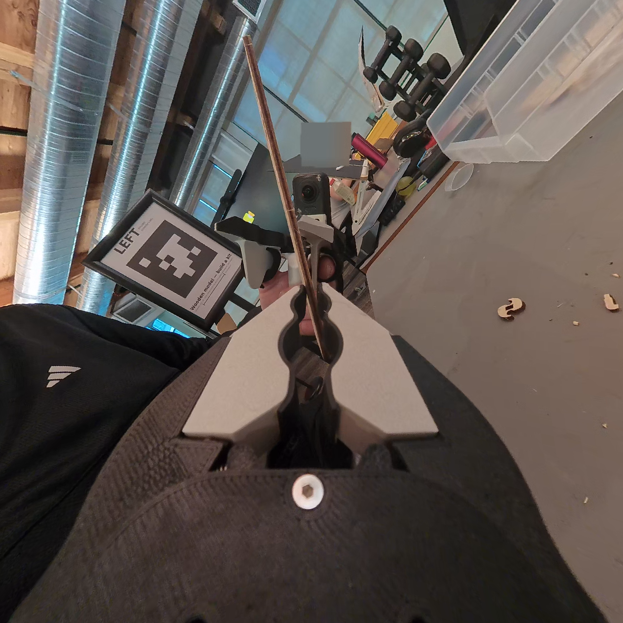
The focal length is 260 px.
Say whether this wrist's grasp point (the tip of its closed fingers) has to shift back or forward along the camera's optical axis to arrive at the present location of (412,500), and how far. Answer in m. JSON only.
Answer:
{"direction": "back", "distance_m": 0.104}

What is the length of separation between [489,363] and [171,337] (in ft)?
1.385

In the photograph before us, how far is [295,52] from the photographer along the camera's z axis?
155.68 inches

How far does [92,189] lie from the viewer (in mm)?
3361

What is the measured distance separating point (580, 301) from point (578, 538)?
0.433 ft

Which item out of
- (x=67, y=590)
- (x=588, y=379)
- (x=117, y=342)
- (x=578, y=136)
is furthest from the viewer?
(x=117, y=342)

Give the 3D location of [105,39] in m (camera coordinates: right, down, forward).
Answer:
(-1.560, -2.056, 1.978)

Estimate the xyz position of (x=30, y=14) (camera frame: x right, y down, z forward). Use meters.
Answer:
(-2.195, -2.316, 2.040)

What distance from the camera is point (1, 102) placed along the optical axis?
2187 mm

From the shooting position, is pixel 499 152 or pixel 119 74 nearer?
pixel 499 152

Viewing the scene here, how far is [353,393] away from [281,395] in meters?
0.020

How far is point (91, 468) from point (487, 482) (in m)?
0.299

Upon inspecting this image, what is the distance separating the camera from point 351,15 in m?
3.717

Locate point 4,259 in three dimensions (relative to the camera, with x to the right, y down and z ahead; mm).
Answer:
(-3559, -608, 3032)

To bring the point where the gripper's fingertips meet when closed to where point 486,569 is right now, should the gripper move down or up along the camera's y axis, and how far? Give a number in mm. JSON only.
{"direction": "down", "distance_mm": 55}

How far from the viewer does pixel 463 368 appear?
0.713ft

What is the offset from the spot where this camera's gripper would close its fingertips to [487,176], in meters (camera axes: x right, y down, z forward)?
(0.246, -0.174, 0.213)

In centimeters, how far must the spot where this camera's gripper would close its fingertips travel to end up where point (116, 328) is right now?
35.9

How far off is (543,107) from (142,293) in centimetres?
74.5

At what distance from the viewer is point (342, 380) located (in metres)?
0.077

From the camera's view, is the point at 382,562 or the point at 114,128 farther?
the point at 114,128

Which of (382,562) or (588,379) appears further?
(588,379)

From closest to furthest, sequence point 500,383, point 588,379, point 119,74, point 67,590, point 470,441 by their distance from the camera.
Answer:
1. point 67,590
2. point 470,441
3. point 588,379
4. point 500,383
5. point 119,74

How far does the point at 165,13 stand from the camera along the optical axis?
225.9cm

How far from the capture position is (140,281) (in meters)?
0.629

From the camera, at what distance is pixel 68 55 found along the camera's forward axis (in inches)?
73.82

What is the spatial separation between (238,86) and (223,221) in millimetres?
5420
